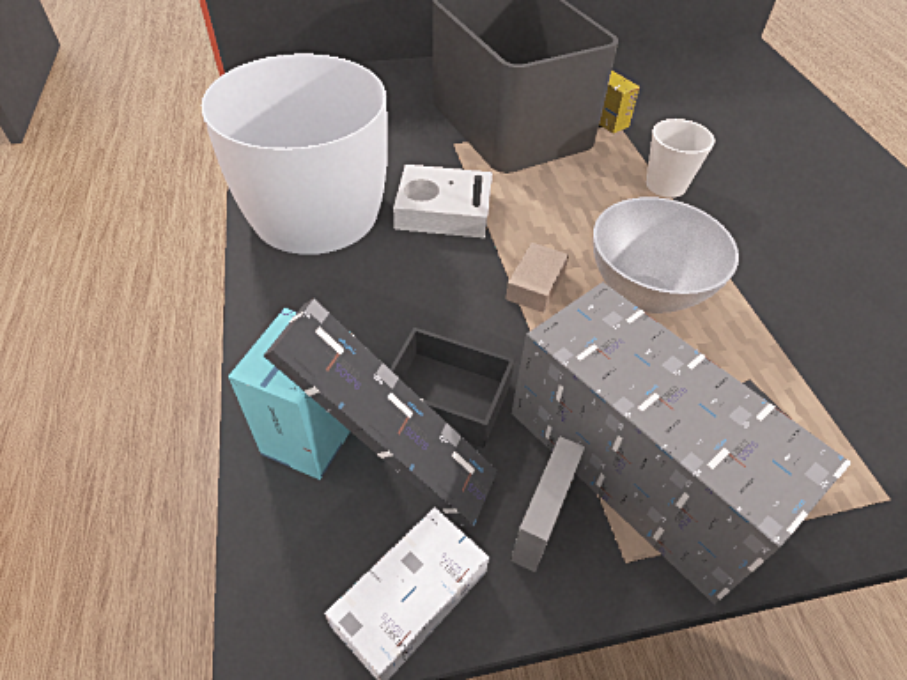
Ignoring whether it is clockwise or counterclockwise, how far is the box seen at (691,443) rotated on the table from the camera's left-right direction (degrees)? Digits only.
49
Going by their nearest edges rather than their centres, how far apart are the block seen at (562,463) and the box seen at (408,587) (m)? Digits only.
0.02
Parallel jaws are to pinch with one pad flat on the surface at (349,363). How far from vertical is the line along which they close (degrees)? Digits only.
43
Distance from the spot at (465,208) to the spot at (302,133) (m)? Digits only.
0.24
